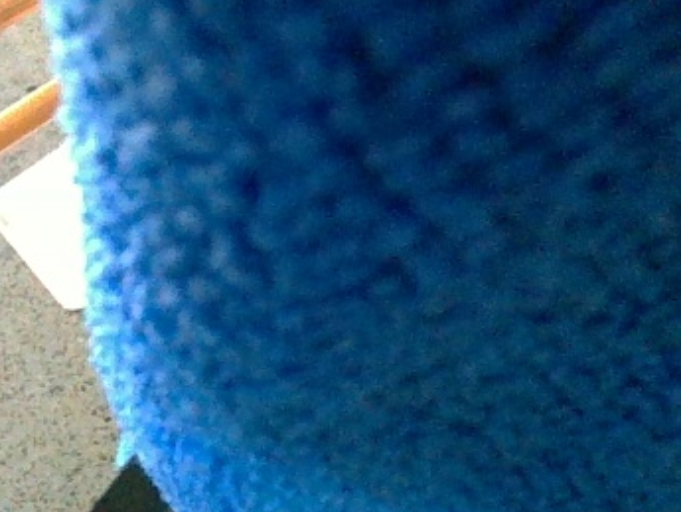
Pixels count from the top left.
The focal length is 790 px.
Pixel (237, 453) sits 0.063 metres from the camera.
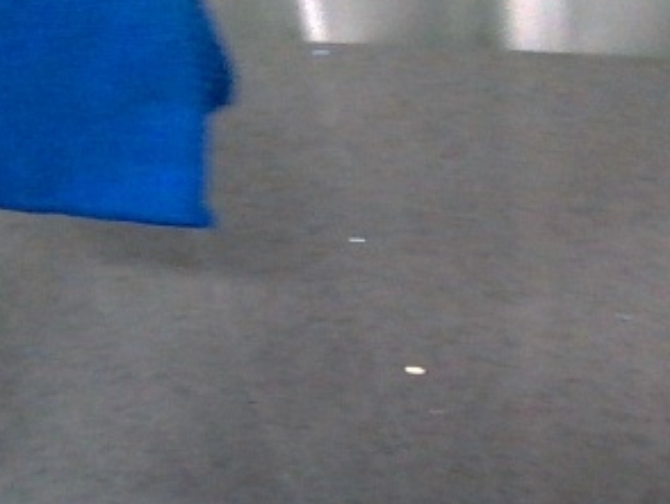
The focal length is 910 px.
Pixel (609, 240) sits 0.480 metres from the camera.
